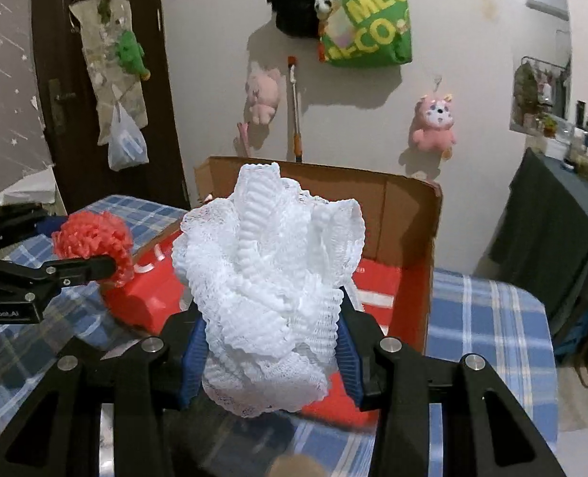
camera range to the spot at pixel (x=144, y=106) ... 130cm
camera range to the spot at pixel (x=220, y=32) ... 116cm
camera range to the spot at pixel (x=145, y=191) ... 150cm
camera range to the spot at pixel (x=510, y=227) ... 101cm
